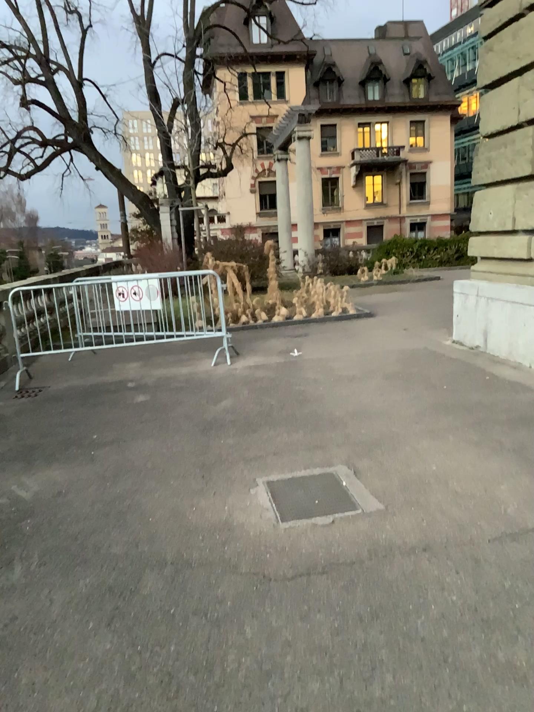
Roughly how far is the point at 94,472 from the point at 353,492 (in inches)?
69.2

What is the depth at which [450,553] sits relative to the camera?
258 cm

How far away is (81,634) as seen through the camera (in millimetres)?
2279

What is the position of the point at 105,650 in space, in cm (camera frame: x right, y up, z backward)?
(-59, -111, -217)

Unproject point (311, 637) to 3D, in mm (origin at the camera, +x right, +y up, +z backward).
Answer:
(165, -1043, -2133)

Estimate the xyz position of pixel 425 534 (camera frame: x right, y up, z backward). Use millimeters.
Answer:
(749, -872, -2770)

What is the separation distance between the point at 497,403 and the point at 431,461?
52.0 inches

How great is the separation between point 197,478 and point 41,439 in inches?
68.8

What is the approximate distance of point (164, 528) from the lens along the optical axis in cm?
308

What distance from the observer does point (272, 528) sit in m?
2.97

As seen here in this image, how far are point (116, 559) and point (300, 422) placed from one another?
6.85 ft

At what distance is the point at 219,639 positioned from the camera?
2.16m

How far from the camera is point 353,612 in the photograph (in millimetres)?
2254

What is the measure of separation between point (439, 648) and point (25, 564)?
1.94 m

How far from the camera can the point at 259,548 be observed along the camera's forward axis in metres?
2.79

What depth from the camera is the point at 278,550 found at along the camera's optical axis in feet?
9.03

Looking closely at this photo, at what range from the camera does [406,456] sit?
3738 millimetres
